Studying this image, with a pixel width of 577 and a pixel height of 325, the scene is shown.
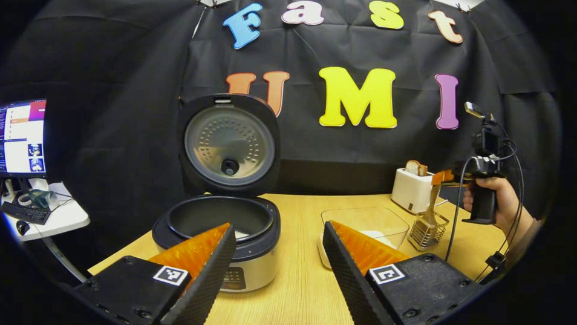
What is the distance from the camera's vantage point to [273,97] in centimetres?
78.9

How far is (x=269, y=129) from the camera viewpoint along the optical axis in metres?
0.338

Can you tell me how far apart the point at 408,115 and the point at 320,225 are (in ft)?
1.933

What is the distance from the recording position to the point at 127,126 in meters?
0.628

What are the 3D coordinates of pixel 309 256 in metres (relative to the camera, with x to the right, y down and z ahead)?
(0.049, 0.249, 0.398)

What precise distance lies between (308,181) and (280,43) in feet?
2.413

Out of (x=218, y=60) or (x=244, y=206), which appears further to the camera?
(x=218, y=60)

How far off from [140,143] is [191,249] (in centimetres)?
87.7

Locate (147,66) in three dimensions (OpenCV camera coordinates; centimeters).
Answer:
(-68.0, -50.5, 62.3)

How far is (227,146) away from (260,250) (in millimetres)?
232

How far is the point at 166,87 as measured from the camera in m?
0.743

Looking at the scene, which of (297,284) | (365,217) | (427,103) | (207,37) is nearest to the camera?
(297,284)

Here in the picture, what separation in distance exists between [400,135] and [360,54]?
0.424 meters

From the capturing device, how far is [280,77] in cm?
76.8

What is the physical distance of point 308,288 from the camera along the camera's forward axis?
0.285 m

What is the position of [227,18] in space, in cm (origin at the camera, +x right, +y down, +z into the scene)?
(-34.1, -90.7, 74.5)

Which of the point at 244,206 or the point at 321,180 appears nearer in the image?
the point at 244,206

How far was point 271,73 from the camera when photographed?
30.41 inches

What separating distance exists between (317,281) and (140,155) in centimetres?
89.7

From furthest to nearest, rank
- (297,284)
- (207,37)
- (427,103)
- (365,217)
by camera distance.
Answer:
(207,37), (427,103), (365,217), (297,284)

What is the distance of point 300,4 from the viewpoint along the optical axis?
654mm

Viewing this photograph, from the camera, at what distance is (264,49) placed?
2.485 feet

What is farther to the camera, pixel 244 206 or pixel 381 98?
pixel 381 98
